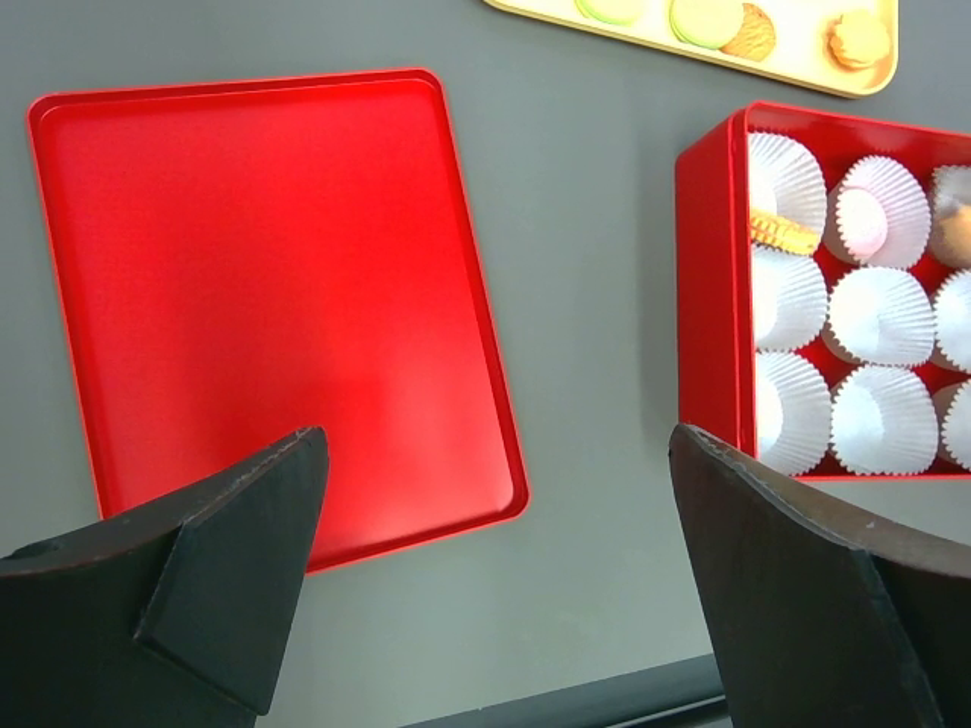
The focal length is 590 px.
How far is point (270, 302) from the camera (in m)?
0.298
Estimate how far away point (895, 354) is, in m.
0.358
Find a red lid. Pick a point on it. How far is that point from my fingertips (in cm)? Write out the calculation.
Where the fingertips would meet: pixel (496, 441), depth ~ 14.9 cm
Red lid: pixel (272, 288), depth ~ 29.8 cm
Ahead = object depth - fingertip depth = 29.8 - 14.9 = 14.9 cm
Right of the fingertips ~ -11.2 cm
Down from the fingertips ~ -5.8 cm
Total distance = sqrt(ahead**2 + right**2 + down**2) = sqrt(14.9**2 + (-11.2)**2 + (-5.8)**2) = 19.5 cm
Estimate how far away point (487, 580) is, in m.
0.314
